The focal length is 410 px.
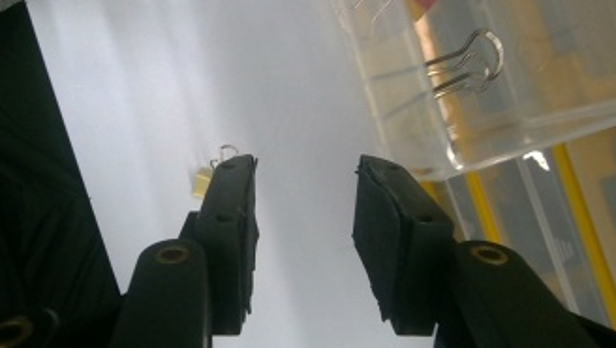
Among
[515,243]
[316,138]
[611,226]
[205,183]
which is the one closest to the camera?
[611,226]

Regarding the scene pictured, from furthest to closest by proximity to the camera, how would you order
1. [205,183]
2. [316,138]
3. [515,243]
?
[316,138]
[205,183]
[515,243]

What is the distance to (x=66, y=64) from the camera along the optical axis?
1.241 ft

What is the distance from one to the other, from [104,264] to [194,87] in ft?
0.77

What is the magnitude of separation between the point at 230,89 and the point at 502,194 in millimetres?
253

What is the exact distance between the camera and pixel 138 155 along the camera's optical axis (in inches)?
15.13

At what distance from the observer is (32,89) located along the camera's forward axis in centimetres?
43.7

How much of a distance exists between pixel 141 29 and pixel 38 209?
226mm

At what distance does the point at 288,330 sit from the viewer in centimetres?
39.9

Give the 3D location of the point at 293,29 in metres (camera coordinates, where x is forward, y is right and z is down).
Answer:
(0.401, -0.015, -0.141)

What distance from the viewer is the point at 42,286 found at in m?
0.42

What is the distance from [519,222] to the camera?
10.31 inches

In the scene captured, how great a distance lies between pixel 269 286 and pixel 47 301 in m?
0.25

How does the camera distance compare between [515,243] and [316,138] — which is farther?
[316,138]

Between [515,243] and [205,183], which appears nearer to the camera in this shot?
[515,243]

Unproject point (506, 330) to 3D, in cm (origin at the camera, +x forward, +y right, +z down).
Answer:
(5.7, 2.7, 2.1)

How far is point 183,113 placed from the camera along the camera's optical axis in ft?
1.28

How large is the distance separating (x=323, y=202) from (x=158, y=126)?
17.7cm

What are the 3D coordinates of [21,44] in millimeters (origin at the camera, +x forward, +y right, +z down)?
(443, -330, -150)

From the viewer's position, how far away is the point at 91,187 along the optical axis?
1.244 feet

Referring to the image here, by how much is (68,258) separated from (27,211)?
0.223 feet

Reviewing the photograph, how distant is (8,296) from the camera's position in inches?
15.27

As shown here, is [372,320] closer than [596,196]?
No
